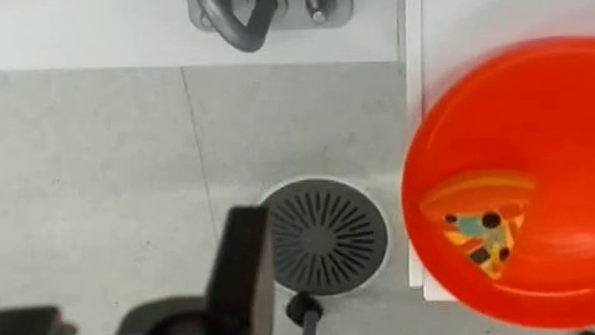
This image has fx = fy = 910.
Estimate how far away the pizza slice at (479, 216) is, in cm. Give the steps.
Actual span ≈ 5.8 cm
Opposite edges: (454, 246), (518, 172)
Apparent span = √((518 − 454)² + (246 − 172)²) = 98 px
Distance from the camera = focal length × actual span / apparent span = 910 × 5.8 / 98 = 53.9 cm
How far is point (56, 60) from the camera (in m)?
0.910
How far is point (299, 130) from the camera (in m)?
1.427
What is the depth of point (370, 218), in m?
1.492
